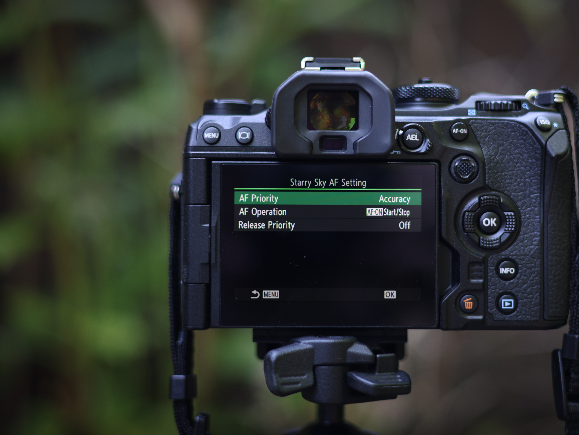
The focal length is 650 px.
Operator: The articulating lcd screen at pixel (329, 245) — how wide is it in reality? No need to be exact. Reply in plain English.
Robot: 74 millimetres or so.
Operator: Taking depth into account, what's the distance between the articulating lcd screen at pixel (329, 245) and the camera at pixel (375, 206)? No need to be exact. Reply in plain English.
Robot: That's roughly 21 millimetres.
Operator: What's the end-to-end length of the camera at pixel (375, 206)? No need to be exact. Reply in plain English.
Robot: Around 133 millimetres long.
